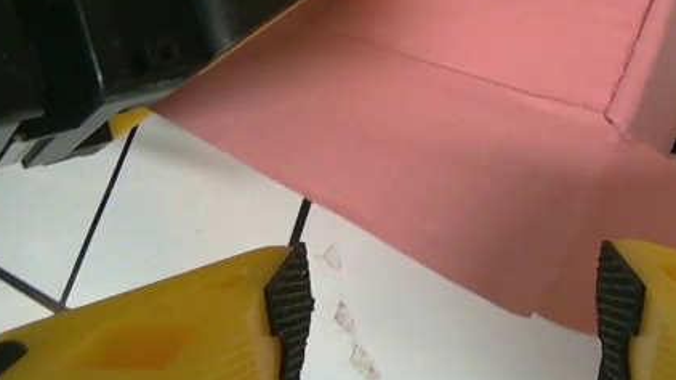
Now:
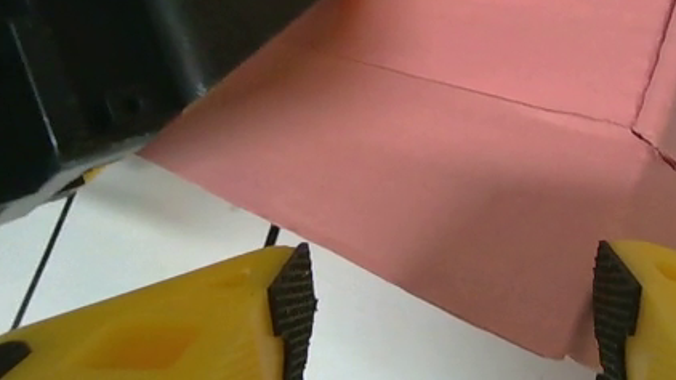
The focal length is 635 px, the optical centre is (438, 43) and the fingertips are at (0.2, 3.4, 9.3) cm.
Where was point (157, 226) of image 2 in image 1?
[207, 171]
